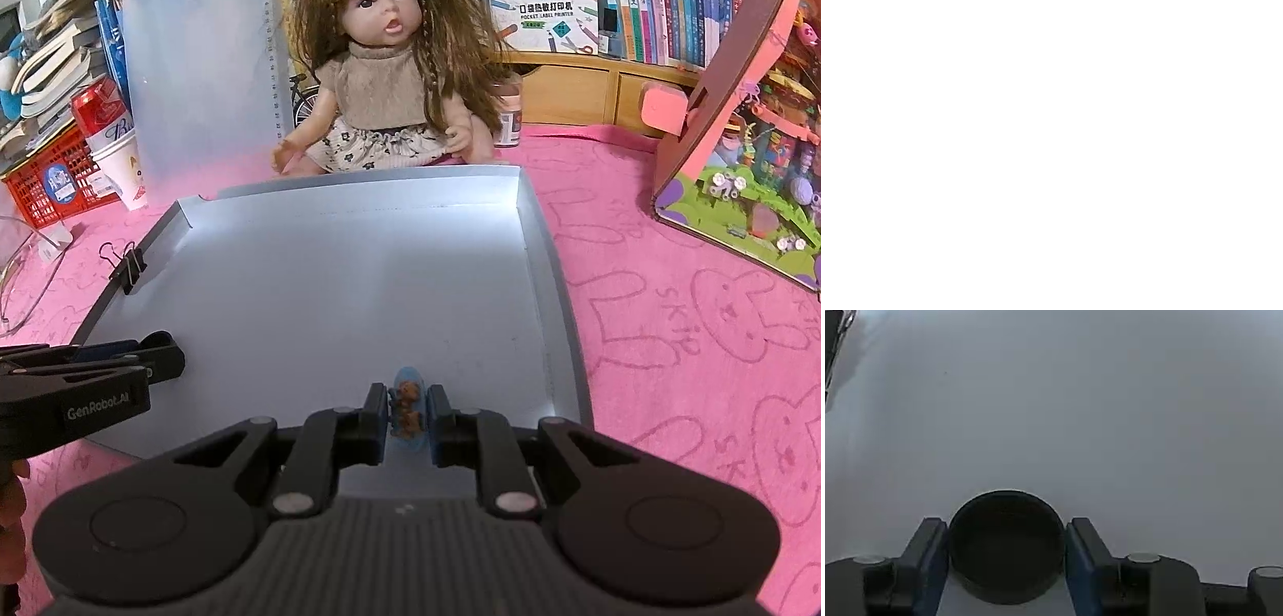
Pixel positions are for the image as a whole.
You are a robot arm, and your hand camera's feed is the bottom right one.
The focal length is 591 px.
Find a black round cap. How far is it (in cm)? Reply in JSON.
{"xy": [1007, 554], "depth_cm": 16.0}
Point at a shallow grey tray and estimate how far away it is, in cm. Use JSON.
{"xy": [1172, 384], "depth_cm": 22.2}
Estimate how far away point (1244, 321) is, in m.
0.25
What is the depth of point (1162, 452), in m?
0.20
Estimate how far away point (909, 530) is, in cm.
17.7
